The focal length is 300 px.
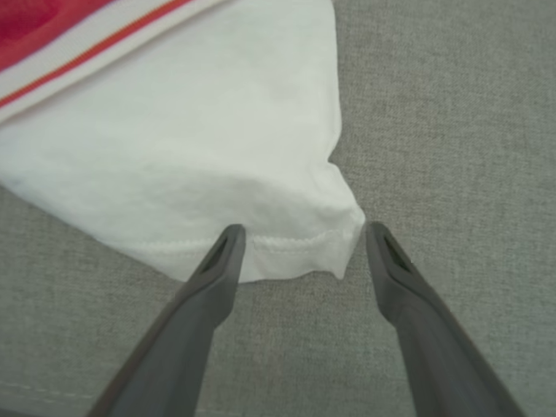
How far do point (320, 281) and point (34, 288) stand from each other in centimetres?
10.4

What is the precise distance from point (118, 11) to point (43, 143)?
0.05 meters

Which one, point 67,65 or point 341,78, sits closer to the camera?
point 67,65

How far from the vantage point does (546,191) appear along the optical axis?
4.79 inches

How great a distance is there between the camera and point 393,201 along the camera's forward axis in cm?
11.7

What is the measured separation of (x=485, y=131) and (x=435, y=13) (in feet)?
0.20

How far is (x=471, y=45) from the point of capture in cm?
13.4

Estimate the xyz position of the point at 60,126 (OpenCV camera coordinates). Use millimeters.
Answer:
(-73, -27, 103)

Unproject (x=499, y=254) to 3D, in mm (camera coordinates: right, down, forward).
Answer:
(88, 18, 116)

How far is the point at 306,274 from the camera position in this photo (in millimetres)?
113

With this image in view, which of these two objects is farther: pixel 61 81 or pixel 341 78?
pixel 341 78

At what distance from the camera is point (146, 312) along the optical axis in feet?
0.37

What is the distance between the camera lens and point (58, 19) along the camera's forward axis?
0.11 m

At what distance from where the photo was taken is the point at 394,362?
111 millimetres

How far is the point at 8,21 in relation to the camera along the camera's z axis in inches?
4.23

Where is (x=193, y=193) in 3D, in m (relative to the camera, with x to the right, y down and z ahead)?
(-0.028, -0.005, 0.101)

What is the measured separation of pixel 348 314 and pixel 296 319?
19 mm

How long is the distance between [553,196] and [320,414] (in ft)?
0.43

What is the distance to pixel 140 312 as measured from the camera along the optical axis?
0.11 metres

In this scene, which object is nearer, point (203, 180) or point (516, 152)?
point (203, 180)

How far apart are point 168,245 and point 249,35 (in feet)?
0.27
